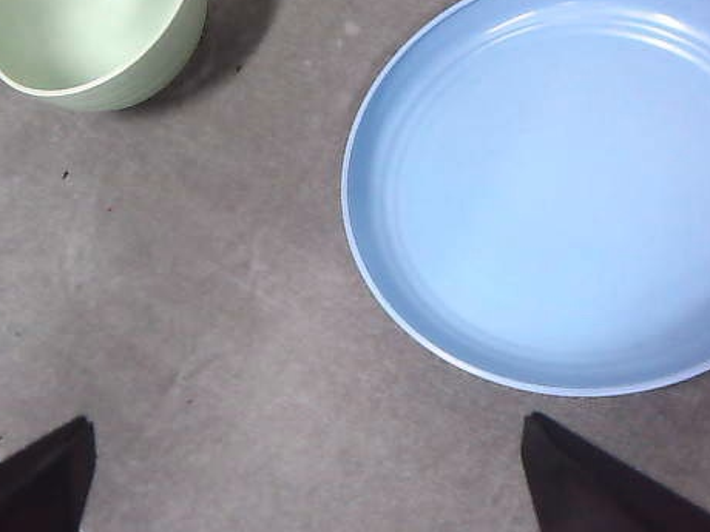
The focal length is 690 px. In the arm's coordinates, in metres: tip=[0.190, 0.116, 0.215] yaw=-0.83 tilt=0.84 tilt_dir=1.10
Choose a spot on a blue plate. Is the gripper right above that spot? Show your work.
Blue plate: at (565, 196)
Spot straight below the gripper: (473, 512)
Gap right in the image ≈ 0.054 m
Gap up in the image ≈ 0.133 m
Image right, in the arm's axes = (cos(yaw), sin(yaw)) = (cos(-0.83), sin(-0.83)) = (0.675, -0.738)
Image up, in the arm's axes = (-sin(yaw), cos(yaw)) = (0.738, 0.675)
Move = gap right * image right + gap up * image up = 0.054 * (0.675, -0.738) + 0.133 * (0.738, 0.675) = (0.135, 0.050) m
Target = tip + move = (0.190, 0.116) + (0.135, 0.050) = (0.325, 0.166) m
Length of the move = sqrt(0.135^2 + 0.050^2) = 0.144 m
Lined up (within 0.02 m)? 0.144 >= 0.02, so no
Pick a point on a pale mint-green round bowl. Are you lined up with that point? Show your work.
Pale mint-green round bowl: at (96, 10)
Spot straight below the gripper: (473, 512)
Gap right in the image ≈ -0.204 m
Gap up in the image ≈ 0.300 m
Image right, in the arm's axes = (cos(yaw), sin(yaw)) = (cos(-0.83), sin(-0.83)) = (0.675, -0.738)
Image up, in the arm's axes = (-sin(yaw), cos(yaw)) = (0.738, 0.675)
Move = gap right * image right + gap up * image up = -0.204 * (0.675, -0.738) + 0.300 * (0.738, 0.675) = (0.084, 0.353) m
Target = tip + move = (0.190, 0.116) + (0.084, 0.353) = (0.274, 0.469) m
Length of the move = sqrt(0.084^2 + 0.353^2) = 0.363 m
Lined up (within 0.02 m)? 0.363 >= 0.02, so no
